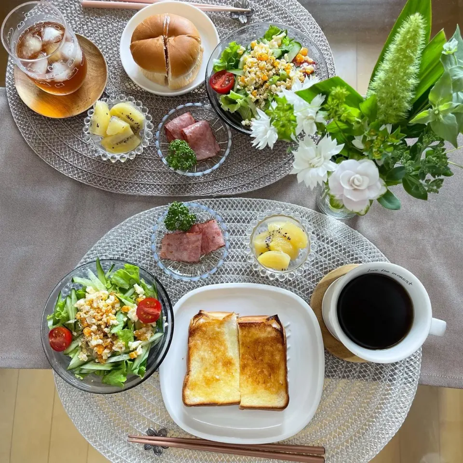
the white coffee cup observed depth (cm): 62.3
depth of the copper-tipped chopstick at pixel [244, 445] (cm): 69.6
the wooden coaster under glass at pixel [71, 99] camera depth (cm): 74.6
